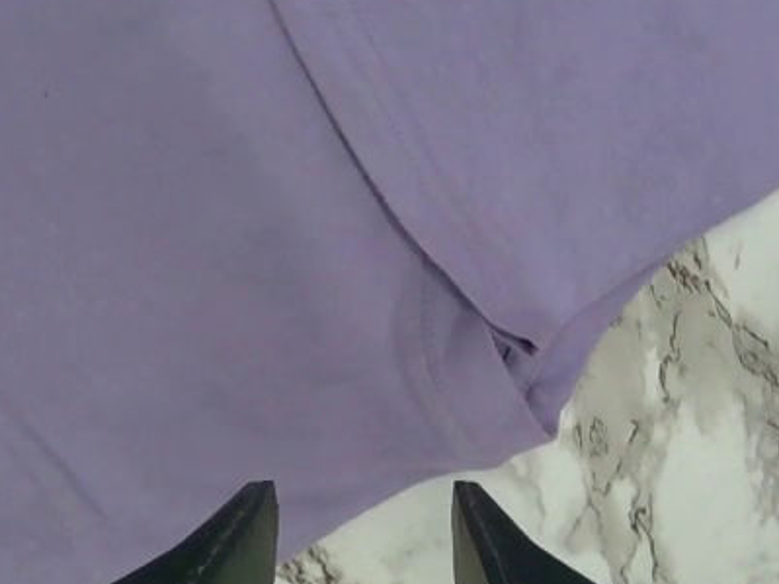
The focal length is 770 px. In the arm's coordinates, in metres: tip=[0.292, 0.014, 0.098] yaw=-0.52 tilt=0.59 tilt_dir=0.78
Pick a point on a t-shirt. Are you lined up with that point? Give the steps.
T-shirt: at (157, 217)
Where the gripper would land: (321, 377)
Gap right in the picture ~ -0.043 m
Gap up in the picture ~ 0.048 m
Picture right, in the arm's axes = (cos(yaw), sin(yaw)) = (cos(-0.52), sin(-0.52)) = (0.868, -0.497)
Picture up, in the arm's axes = (-sin(yaw), cos(yaw)) = (0.497, 0.868)
Move = gap right * picture right + gap up * picture up = -0.043 * (0.868, -0.497) + 0.048 * (0.497, 0.868) = (-0.013, 0.063) m
New position = tip + move = (0.292, 0.014) + (-0.013, 0.063) = (0.279, 0.077) m
Length of the move = sqrt((-0.013)**2 + 0.063**2) = 0.064 m
Lined up (within 0.02 m)? 0.064 >= 0.02, so no
